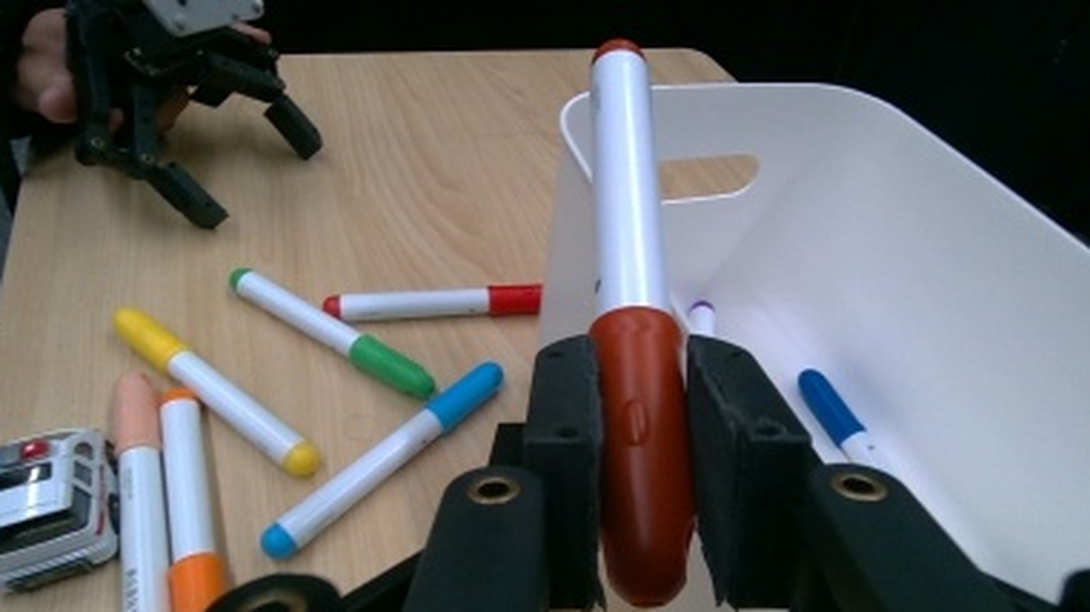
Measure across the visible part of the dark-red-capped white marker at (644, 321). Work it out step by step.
True size ~ 1.5 cm
Endpoints: (593, 325), (675, 320)
Apparent size = sqrt((675 - 593)**2 + (325 - 320)**2) = 82 px
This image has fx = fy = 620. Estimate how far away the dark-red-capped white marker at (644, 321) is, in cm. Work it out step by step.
Distance from the camera = focal length * true size / apparent size = 620 * 1.5 / 82 = 11.3 cm
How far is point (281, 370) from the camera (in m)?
0.315
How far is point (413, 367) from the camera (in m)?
0.312
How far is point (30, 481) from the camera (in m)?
0.220
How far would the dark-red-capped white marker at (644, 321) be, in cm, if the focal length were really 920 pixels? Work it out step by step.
Distance from the camera = focal length * true size / apparent size = 920 * 1.5 / 82 = 16.8 cm
